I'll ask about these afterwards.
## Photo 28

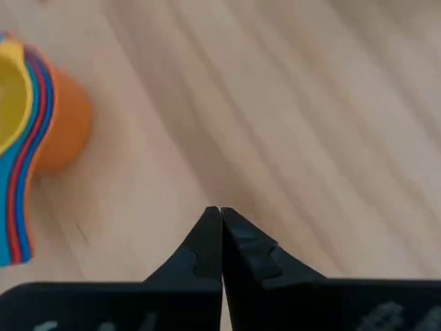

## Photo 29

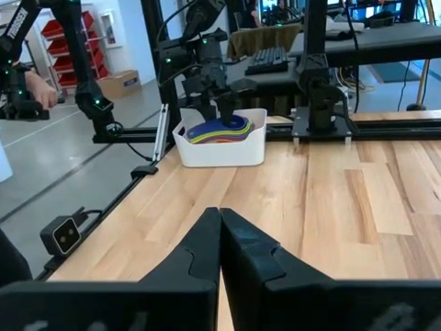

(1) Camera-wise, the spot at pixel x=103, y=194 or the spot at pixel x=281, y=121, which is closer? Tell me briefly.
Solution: The spot at pixel x=281, y=121 is the nearer one.
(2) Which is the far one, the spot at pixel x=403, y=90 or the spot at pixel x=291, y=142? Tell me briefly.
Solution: The spot at pixel x=403, y=90 is deeper.
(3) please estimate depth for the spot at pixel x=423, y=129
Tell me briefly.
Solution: 655 millimetres.
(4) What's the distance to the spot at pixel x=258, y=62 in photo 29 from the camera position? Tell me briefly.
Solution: I'd estimate 1205 millimetres.
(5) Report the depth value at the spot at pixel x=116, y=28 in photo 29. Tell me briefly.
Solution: It's roughly 4967 millimetres from the lens.
